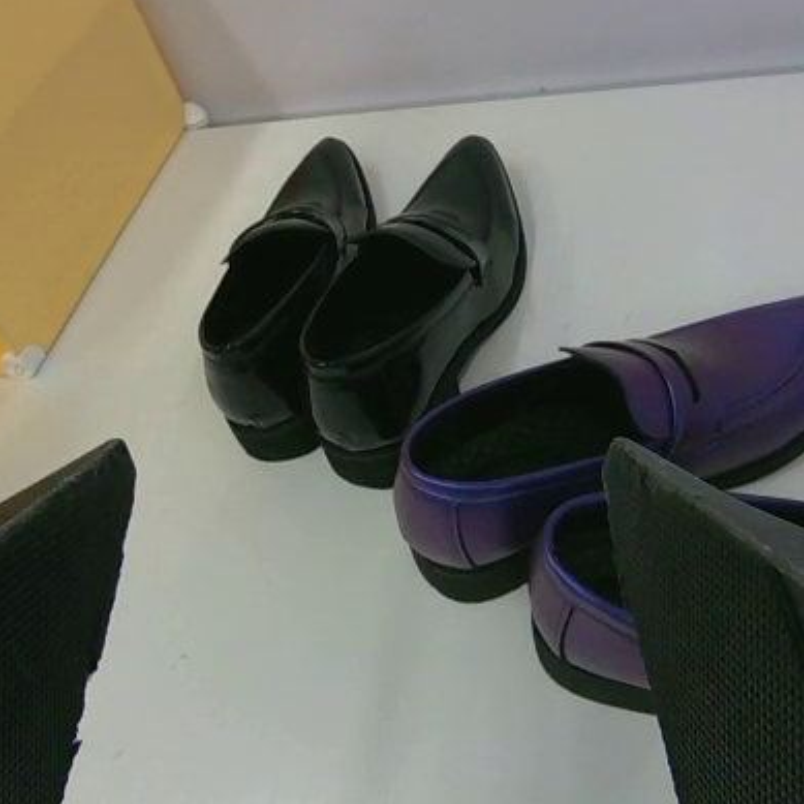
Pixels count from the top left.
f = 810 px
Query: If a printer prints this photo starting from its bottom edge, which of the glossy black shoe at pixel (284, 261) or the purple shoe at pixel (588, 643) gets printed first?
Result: The purple shoe
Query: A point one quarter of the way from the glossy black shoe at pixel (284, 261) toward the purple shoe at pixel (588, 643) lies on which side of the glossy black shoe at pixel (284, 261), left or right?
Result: Right
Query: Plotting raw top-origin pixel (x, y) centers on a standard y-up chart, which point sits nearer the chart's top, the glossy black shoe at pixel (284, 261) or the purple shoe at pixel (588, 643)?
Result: The purple shoe
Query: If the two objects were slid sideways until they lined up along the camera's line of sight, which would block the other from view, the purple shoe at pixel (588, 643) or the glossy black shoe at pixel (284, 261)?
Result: The purple shoe
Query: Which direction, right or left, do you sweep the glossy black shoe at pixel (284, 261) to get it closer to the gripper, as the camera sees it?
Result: Right
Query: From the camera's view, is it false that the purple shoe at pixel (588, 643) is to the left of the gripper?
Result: Yes
